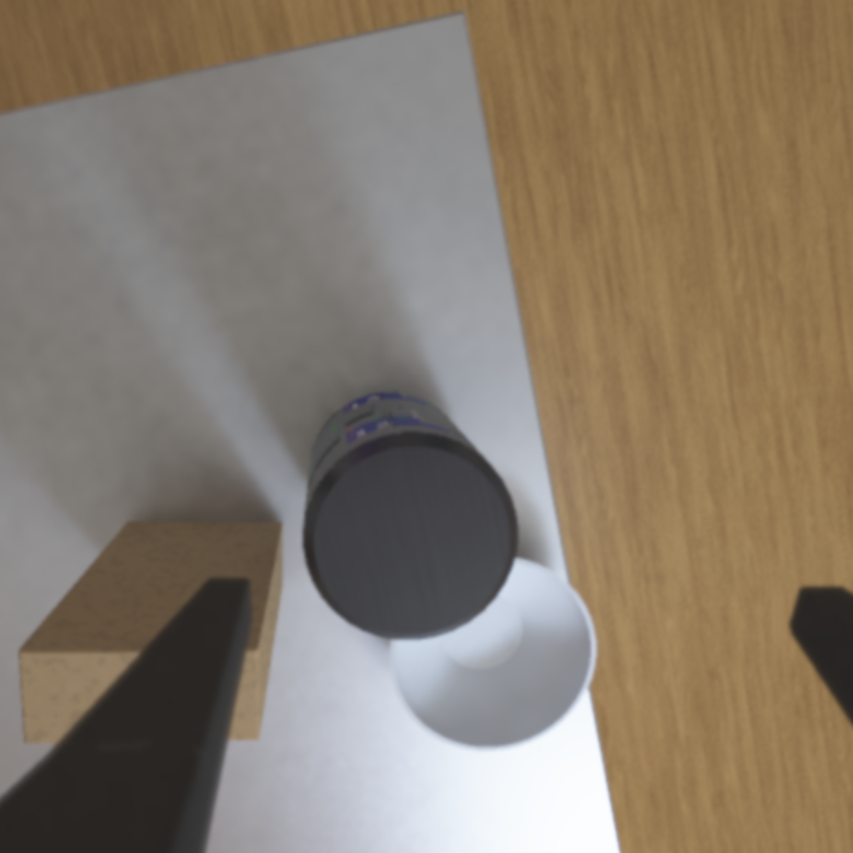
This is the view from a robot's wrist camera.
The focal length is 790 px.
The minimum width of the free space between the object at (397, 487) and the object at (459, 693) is 0.01 meters.
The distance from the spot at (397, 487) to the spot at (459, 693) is 0.17 meters.
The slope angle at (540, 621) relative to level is 37°.
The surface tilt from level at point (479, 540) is 0°.
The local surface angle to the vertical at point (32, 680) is 89°.
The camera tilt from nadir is 12°.
